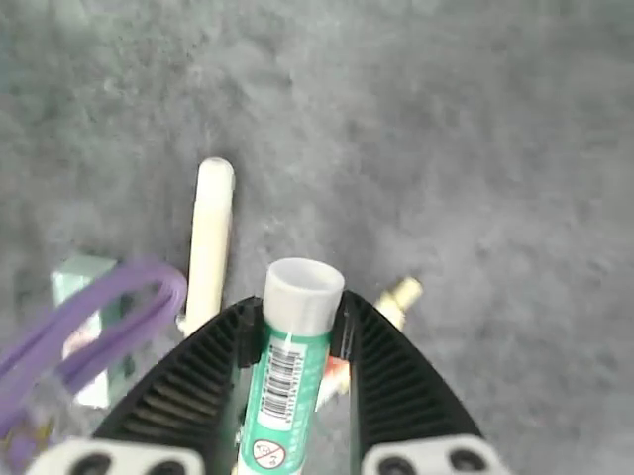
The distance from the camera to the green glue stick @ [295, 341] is 11.4 cm.
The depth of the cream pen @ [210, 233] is 14.9 cm.
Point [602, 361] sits 18.0 cm from the camera.
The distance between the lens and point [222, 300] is 17.0 cm.
